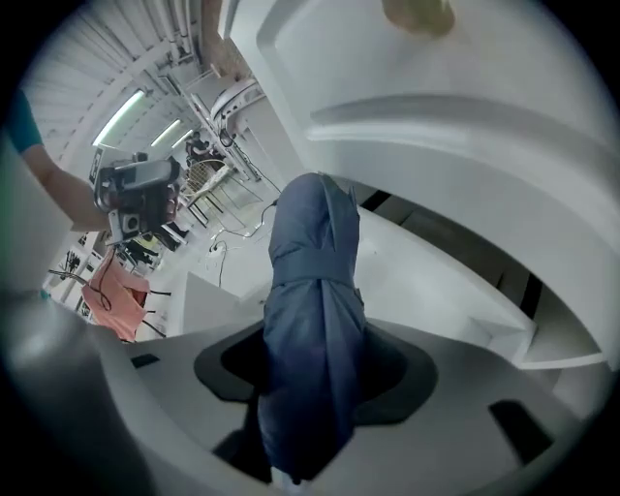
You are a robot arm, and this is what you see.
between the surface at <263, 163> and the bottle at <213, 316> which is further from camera not in this picture
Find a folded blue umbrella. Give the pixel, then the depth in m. <311, 319>, 0.08 m
